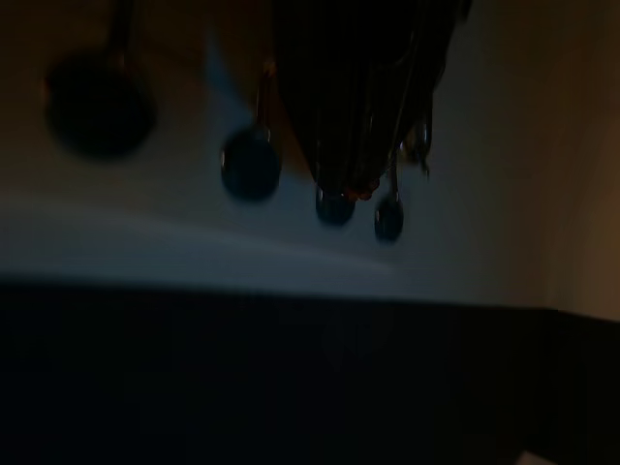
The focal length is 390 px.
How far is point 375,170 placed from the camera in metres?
0.09

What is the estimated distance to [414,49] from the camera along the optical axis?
64mm

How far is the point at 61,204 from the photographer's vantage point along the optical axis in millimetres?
103

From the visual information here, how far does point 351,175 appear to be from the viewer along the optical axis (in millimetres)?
91

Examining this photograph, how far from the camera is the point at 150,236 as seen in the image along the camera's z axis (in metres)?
0.12

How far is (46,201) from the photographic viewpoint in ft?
0.33

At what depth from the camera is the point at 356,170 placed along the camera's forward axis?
89 millimetres
